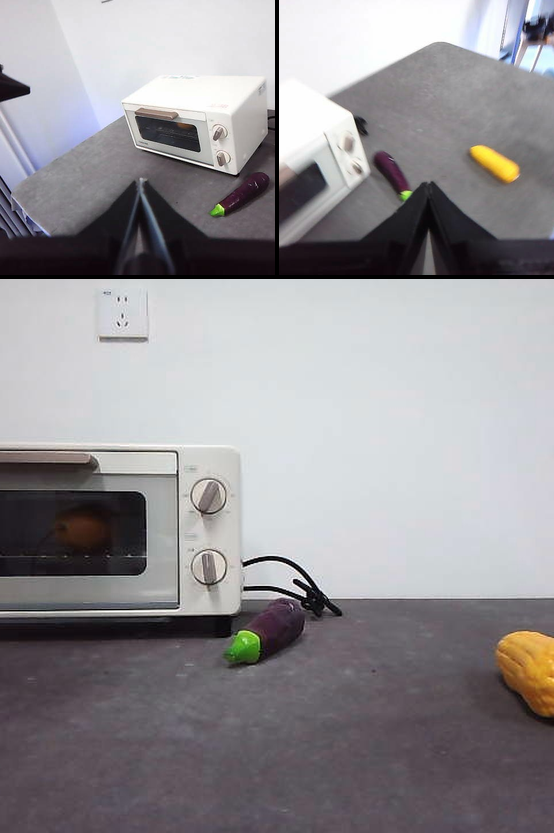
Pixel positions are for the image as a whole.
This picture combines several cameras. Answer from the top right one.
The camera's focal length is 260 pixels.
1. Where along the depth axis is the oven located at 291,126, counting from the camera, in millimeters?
464
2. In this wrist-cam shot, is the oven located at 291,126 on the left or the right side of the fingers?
left
